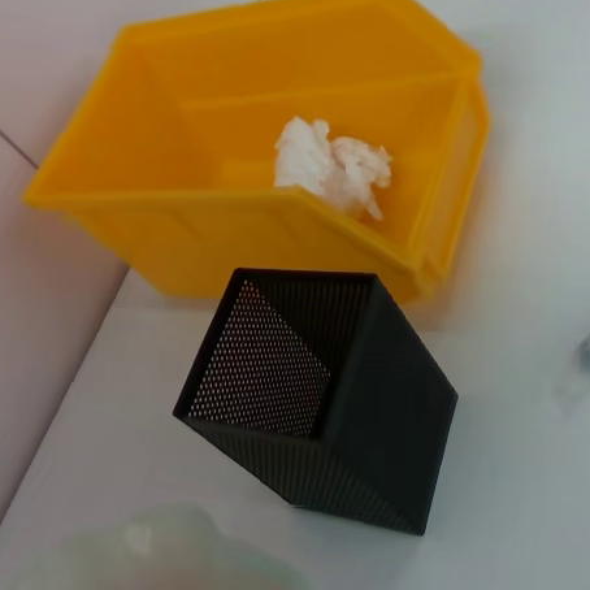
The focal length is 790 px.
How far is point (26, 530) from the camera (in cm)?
46.5
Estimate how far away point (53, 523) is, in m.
0.46
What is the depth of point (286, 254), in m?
0.40
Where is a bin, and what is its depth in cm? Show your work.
Pixel: (166, 226)
Edge pixels: (65, 129), (483, 144)
Span in pixels = √((483 − 65)² + (144 − 129)²) = 418 px
Physical span ≈ 23.8 cm
Depth = focal length × physical span ÷ span in pixels = 790 × 23.8 ÷ 418 = 45.0 cm
